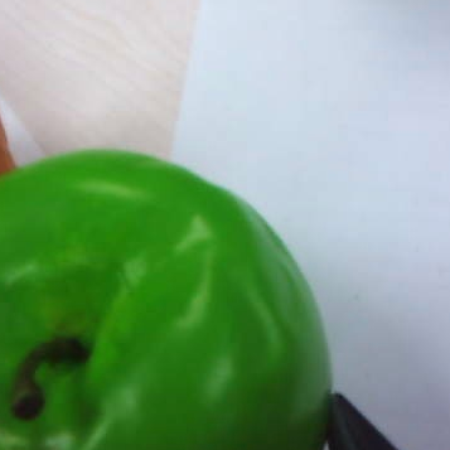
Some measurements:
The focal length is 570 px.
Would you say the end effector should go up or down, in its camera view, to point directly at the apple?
up
